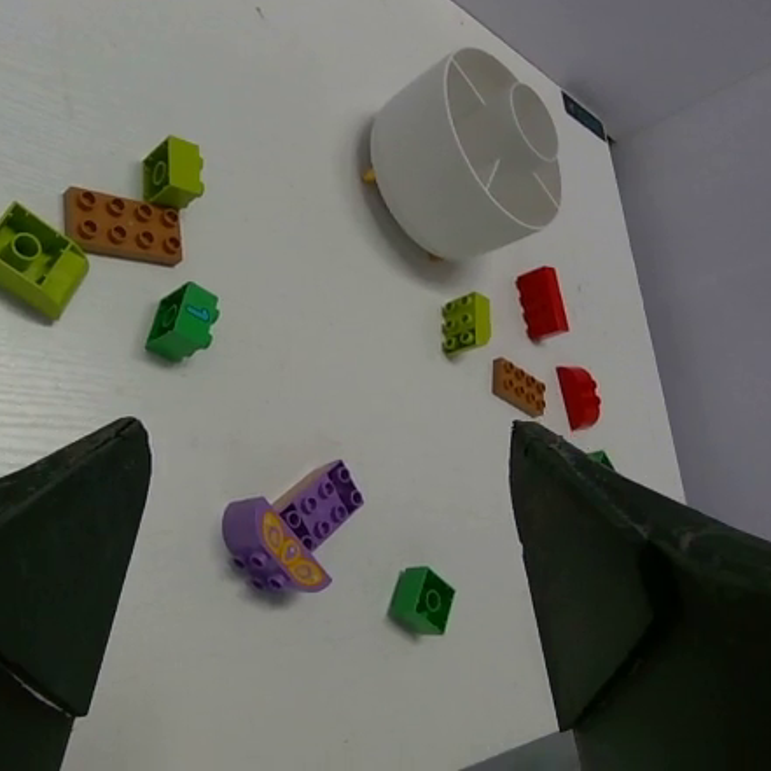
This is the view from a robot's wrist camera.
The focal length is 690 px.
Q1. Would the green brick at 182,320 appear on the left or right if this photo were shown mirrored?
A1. right

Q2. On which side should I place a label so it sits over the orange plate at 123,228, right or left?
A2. left

